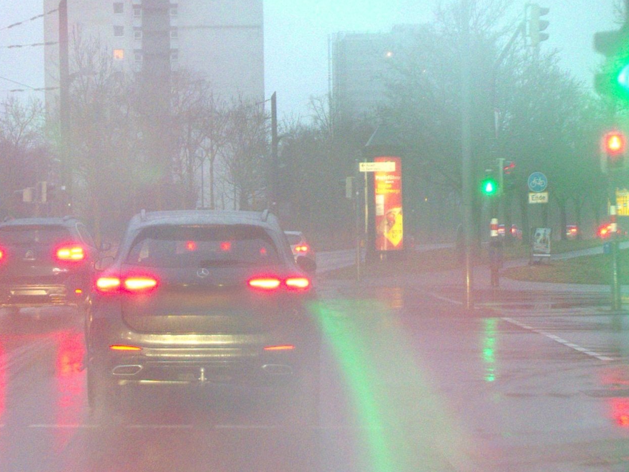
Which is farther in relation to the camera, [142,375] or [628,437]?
[142,375]

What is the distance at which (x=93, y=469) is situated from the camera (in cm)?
1260

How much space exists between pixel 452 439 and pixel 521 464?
1724 mm

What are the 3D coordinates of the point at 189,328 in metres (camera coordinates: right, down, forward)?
(-0.92, 0.67, 12.66)

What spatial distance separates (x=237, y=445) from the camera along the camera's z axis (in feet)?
41.4

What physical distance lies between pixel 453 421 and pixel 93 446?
9.07 ft

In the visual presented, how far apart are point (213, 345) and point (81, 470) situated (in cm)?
131

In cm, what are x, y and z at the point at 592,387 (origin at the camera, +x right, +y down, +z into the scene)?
(175, 95, 1087)

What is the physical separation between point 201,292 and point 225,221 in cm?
55

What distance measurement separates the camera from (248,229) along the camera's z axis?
12.7 m

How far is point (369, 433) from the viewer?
41.5 ft

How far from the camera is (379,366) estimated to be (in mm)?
12669

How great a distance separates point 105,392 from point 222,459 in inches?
38.9

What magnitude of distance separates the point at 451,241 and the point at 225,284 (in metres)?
1.70

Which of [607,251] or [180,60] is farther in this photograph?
[180,60]

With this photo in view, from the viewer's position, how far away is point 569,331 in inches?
429

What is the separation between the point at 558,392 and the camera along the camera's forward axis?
35.7ft

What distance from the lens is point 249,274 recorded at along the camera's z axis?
1272cm

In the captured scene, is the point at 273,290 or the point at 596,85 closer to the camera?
the point at 596,85

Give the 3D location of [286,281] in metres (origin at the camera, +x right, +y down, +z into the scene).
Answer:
(-0.21, 0.33, 12.69)

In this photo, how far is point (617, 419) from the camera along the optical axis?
430 inches
